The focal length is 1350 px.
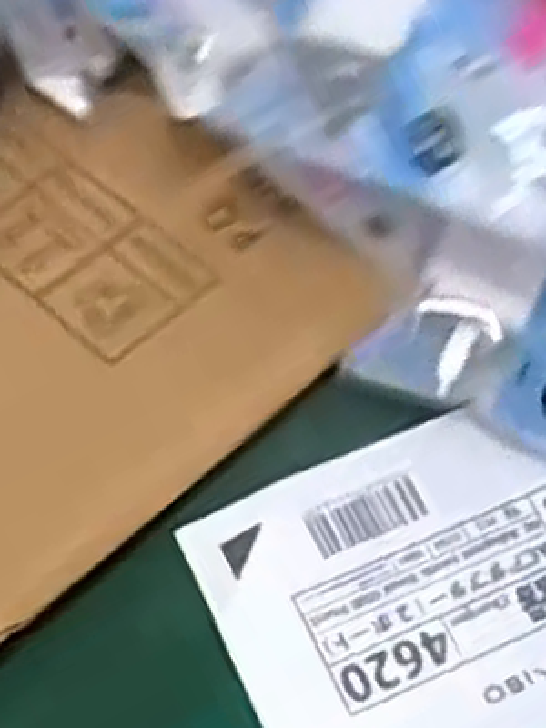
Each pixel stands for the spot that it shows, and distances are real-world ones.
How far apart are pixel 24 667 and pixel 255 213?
0.162m

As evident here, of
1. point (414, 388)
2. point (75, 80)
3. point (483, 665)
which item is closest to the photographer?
point (483, 665)

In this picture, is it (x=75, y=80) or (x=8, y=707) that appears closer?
(x=8, y=707)

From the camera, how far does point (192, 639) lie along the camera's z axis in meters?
0.406

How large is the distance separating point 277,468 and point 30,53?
16.7 centimetres

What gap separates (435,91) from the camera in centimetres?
38.6

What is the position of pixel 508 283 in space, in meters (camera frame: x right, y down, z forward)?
(0.070, -0.024, 0.402)

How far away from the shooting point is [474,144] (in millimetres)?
380

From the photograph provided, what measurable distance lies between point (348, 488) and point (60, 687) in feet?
0.338

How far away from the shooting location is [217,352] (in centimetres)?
42.1

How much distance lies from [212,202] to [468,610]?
6.31 inches

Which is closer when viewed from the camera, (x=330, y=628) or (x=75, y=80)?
(x=330, y=628)

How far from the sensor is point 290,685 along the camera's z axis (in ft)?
1.228

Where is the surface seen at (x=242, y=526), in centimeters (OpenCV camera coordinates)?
(-0.9, 4.9, 40.2)

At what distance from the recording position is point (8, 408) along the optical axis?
426 millimetres

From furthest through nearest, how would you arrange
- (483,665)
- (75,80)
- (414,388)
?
(75,80)
(414,388)
(483,665)

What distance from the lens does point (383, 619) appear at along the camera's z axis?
0.386 metres

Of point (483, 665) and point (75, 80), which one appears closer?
point (483, 665)

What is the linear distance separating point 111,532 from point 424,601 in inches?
3.67

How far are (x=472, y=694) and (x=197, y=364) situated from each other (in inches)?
5.15

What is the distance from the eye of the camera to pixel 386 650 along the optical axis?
380mm

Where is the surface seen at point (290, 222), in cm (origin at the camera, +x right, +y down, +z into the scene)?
(0.6, -4.5, 44.1)

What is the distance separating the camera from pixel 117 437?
41.4cm
